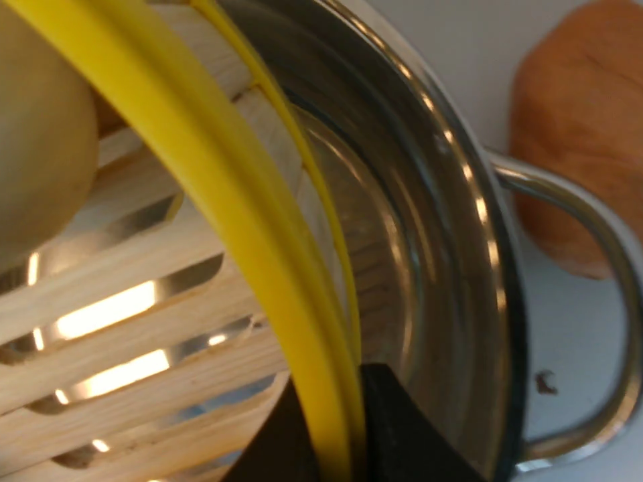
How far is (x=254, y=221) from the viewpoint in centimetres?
7.0

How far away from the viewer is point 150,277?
4.64 inches

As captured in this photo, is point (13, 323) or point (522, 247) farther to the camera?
point (522, 247)

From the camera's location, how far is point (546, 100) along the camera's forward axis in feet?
0.64

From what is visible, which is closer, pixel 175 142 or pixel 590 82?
pixel 175 142

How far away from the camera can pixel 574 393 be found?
0.24m

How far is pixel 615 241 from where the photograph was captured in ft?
0.55

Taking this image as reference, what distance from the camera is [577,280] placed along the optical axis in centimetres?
23.6

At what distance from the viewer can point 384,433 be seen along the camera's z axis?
8.7cm

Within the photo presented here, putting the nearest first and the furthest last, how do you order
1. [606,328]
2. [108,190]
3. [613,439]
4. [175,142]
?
[175,142]
[108,190]
[613,439]
[606,328]

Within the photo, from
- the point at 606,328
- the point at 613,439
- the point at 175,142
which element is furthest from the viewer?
the point at 606,328

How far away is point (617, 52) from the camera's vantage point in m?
0.18

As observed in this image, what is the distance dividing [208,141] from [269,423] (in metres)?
0.05

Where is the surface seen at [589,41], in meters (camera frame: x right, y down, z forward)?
(0.082, -0.061, 0.189)

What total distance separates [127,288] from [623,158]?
0.14 metres

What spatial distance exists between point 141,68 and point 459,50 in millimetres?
203

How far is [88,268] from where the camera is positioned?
0.12m

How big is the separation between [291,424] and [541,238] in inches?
5.64

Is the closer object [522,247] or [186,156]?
[186,156]

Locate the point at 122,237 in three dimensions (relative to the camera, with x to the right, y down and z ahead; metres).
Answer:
(-0.038, -0.001, 0.116)

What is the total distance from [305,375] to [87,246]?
6.0 centimetres

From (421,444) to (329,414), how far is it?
0.046 feet

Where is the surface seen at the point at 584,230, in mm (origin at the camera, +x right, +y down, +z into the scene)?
(80, -3, 186)
